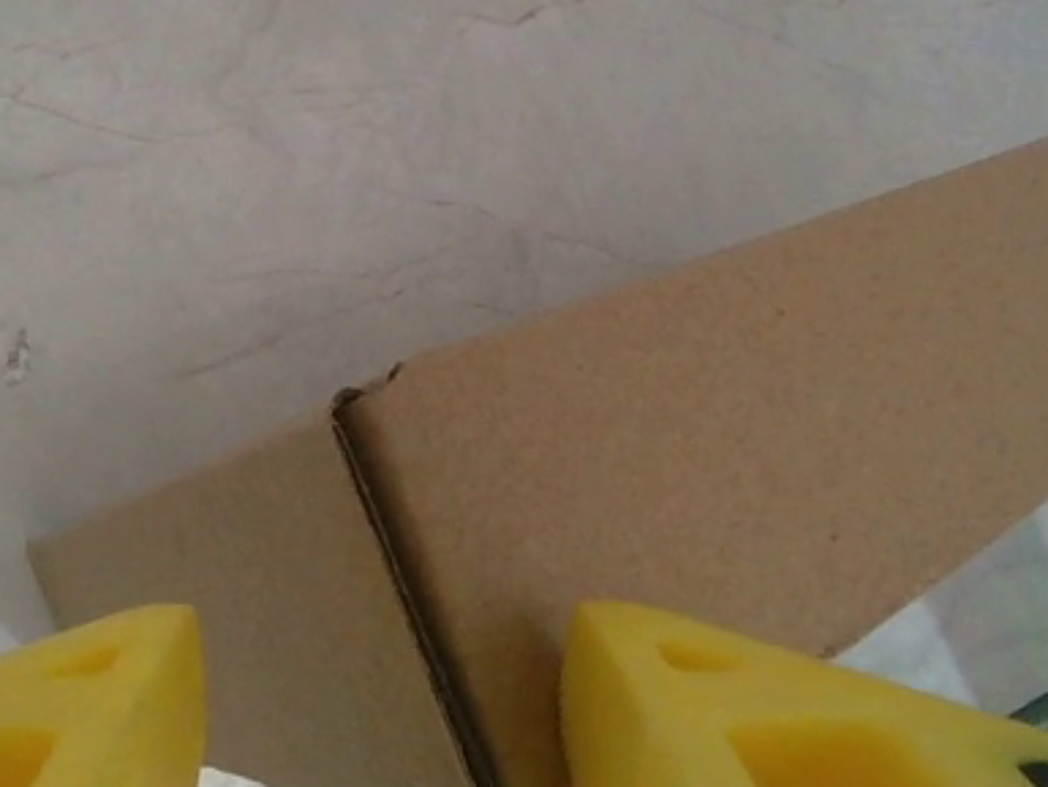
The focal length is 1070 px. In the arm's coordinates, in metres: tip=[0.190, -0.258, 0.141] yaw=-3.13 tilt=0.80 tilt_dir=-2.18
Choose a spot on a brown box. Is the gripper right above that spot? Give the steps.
Brown box: at (760, 442)
Spot straight below the gripper: (340, 647)
Offset right in the image ≈ 0.046 m
Offset up in the image ≈ 0.018 m
Image right, in the arm's axes = (cos(yaw), sin(yaw)) = (cos(-3.13), sin(-3.13)) = (-1.000, -0.012)
Image up, in the arm's axes = (-sin(yaw), cos(yaw)) = (0.012, -1.000)
Move = offset right × image right + offset up × image up = 0.046 × (-1.000, -0.012) + 0.018 × (0.012, -1.000) = (-0.046, -0.019) m
New position = tip + move = (0.190, -0.258) + (-0.046, -0.019) = (0.144, -0.277) m
Length of the move = √((-0.046)² + (-0.019)²) = 0.050 m
Lined up (within 0.02 m)? 0.050 ≥ 0.02, so no
